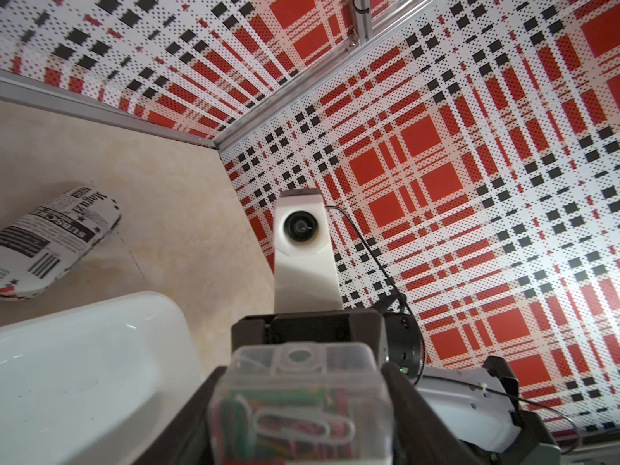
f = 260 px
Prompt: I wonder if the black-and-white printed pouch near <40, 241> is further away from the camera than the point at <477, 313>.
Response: Nope

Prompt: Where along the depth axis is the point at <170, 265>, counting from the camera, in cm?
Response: 42.0 cm

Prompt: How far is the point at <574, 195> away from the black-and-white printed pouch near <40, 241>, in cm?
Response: 89.4 cm

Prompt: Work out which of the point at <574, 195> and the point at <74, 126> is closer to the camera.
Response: The point at <74, 126>

